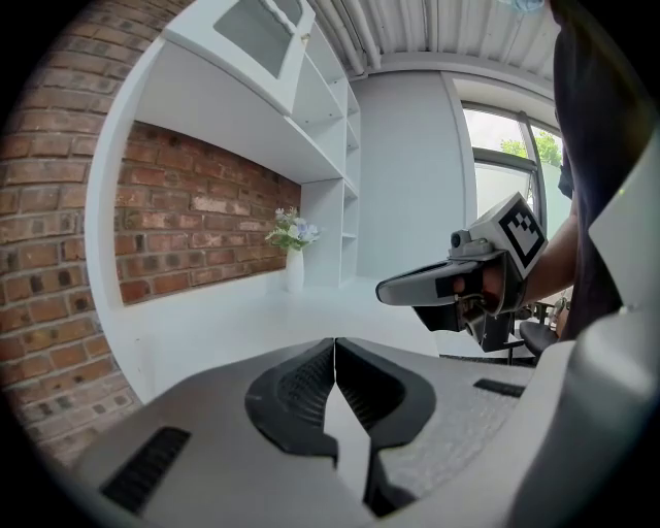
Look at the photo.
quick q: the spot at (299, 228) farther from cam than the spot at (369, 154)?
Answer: no
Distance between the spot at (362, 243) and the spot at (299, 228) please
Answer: roughly 784 mm
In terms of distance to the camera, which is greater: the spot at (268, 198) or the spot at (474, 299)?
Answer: the spot at (268, 198)
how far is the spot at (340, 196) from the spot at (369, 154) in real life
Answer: roughly 789 mm
